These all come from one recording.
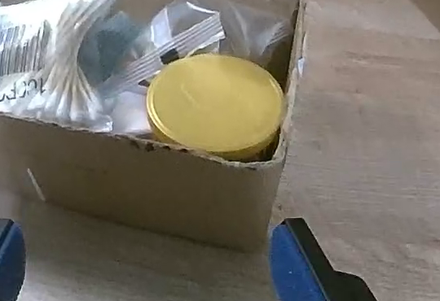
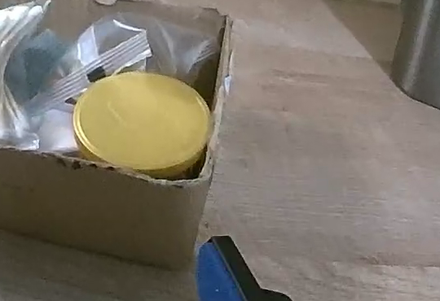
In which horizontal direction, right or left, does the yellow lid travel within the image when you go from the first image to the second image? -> Left
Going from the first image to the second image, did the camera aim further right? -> Yes
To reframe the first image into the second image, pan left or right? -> Right
